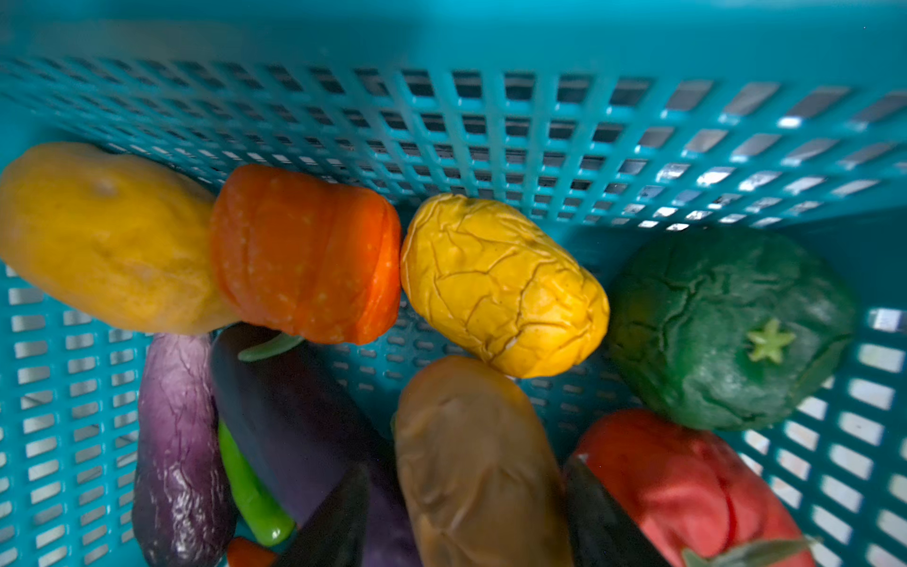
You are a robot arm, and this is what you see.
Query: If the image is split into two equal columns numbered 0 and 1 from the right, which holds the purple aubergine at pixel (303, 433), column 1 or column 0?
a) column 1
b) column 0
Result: a) column 1
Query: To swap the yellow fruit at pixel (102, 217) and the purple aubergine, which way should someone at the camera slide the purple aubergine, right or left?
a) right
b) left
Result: b) left
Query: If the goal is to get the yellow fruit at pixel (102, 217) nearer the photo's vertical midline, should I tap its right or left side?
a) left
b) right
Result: a) left
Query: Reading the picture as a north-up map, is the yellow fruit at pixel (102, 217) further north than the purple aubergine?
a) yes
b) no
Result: a) yes
